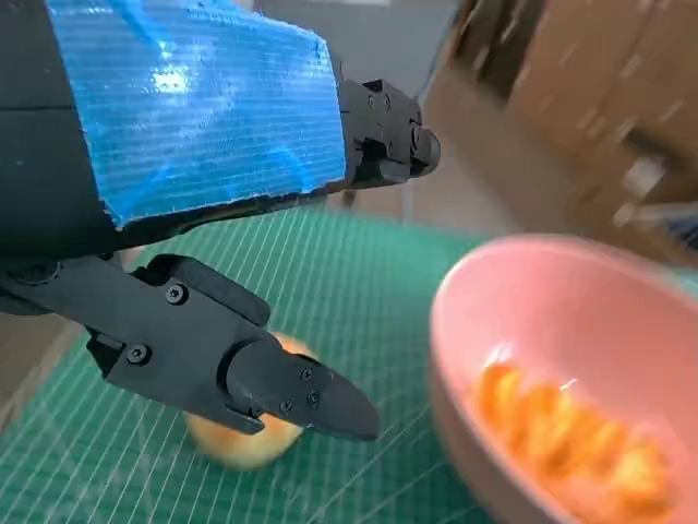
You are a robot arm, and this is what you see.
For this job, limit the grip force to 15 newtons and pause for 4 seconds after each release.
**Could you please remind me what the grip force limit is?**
15 newtons

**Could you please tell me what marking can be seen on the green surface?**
It is marked with thin, pale lines.

**distance from camera to pixel column 544, row 133?**
86.4 inches

**Range to pixel column 405, row 324?**
13.8 inches

**Of the bowl located at column 578, row 329 and pixel column 300, row 298, which sits deeper in the scene?**
Pixel column 300, row 298

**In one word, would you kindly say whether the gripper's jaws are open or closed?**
Open

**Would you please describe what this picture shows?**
A black gripper with blue tape on it is held over a green mat, with a rounded yellowish-tan object beneath it and a pink bowl holding something orange on the right.

